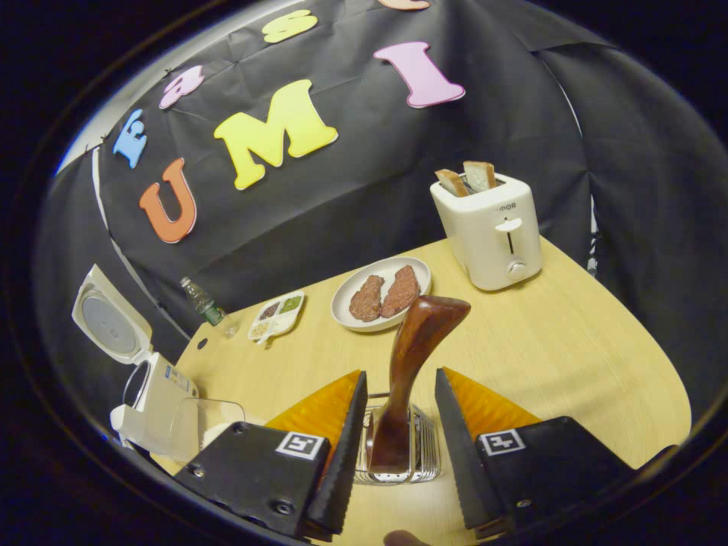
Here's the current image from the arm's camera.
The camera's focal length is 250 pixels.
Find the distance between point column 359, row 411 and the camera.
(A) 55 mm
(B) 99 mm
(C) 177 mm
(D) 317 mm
(B) 99 mm
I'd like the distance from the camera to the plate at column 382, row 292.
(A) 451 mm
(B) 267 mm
(A) 451 mm
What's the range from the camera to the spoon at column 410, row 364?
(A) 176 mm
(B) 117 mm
(B) 117 mm
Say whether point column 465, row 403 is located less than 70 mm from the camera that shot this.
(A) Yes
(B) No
(B) No
